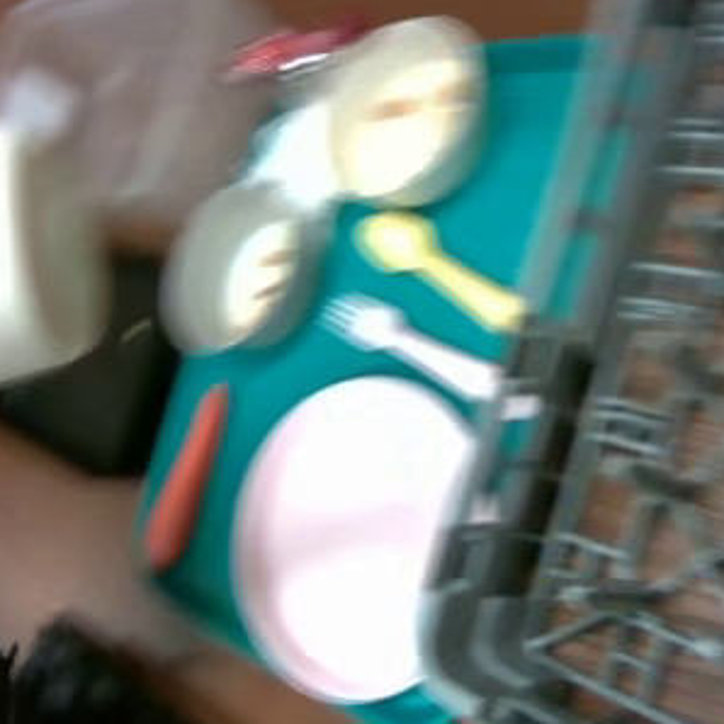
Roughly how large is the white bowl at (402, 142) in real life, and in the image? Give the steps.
True size ~ 11.8 cm
Edges: (405, 23), (405, 205)
Size in pixels = 205 - 23 = 182 px
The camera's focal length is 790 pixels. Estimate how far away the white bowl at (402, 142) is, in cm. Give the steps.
Distance = focal length * true size / size in pixels = 790 * 11.8 / 182 = 51.2 cm
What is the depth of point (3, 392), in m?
0.786
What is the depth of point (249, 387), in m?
0.571
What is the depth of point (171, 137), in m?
0.550
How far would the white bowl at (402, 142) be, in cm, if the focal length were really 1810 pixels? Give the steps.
Distance = focal length * true size / size in pixels = 1810 * 11.8 / 182 = 117.4 cm
